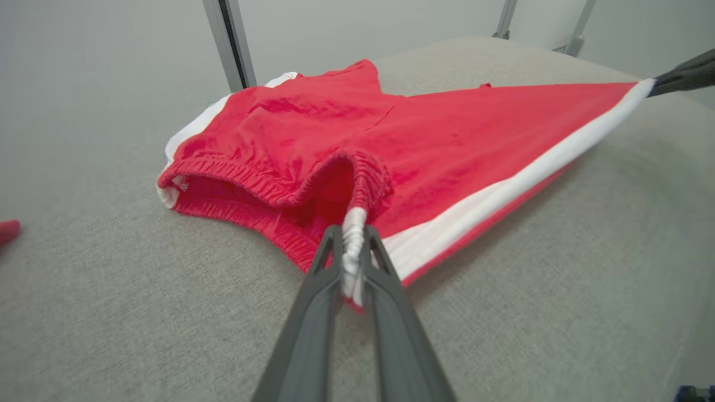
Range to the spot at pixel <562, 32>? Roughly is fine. About 124 centimetres
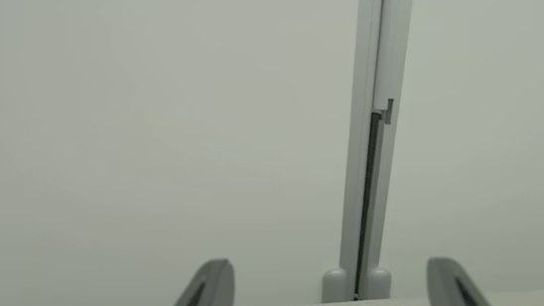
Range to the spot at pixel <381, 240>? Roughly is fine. About 72 centimetres
